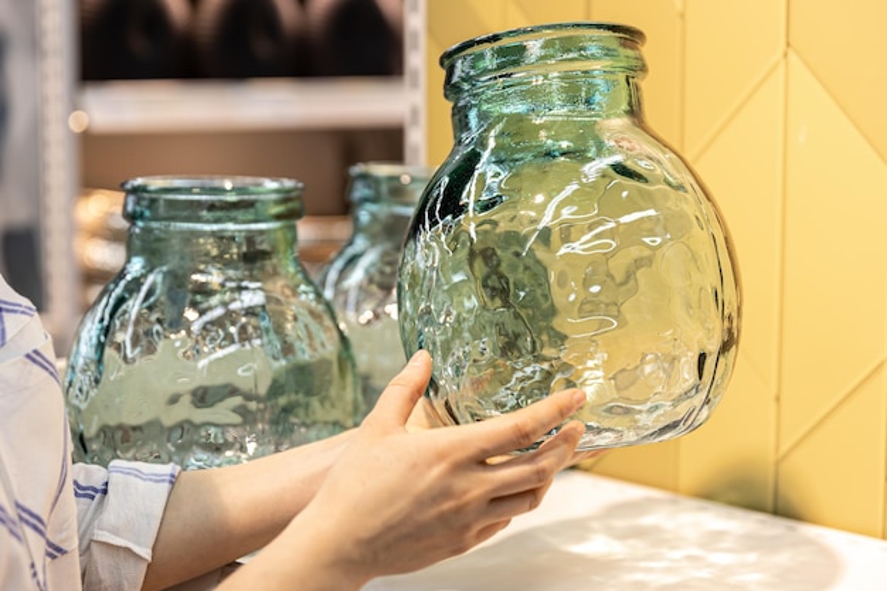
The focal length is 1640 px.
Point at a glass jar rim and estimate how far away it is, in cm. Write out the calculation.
Pixel: (541, 34)
Edge pixels: (441, 54), (639, 29)
Size in pixels = √((639 - 441)² + (54 - 29)²) = 200 px
True size ≈ 13.2 cm
Depth = focal length · true size / size in pixels = 1640 · 13.2 / 200 = 108.2 cm
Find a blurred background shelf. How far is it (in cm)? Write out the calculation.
Pixel: (240, 105)
Edge pixels: (75, 111), (404, 102)
Size in pixels = √((404 - 75)² + (111 - 102)²) = 329 px
True size ≈ 52.9 cm
Depth = focal length · true size / size in pixels = 1640 · 52.9 / 329 = 263.7 cm
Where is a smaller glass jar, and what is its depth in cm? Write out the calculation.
Pixel: (208, 333)
Edge pixels: (174, 461), (248, 177)
Size in pixels = √((248 - 174)² + (461 - 177)²) = 293 px
True size ≈ 22.5 cm
Depth = focal length · true size / size in pixels = 1640 · 22.5 / 293 = 125.9 cm
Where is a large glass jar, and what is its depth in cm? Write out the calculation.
Pixel: (568, 244)
Edge pixels: (513, 31), (619, 444)
Size in pixels = √((619 - 513)² + (444 - 31)²) = 426 px
True size ≈ 27.7 cm
Depth = focal length · true size / size in pixels = 1640 · 27.7 / 426 = 106.6 cm
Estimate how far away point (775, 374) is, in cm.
133.1
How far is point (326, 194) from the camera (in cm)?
279.2
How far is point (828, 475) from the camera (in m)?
1.300
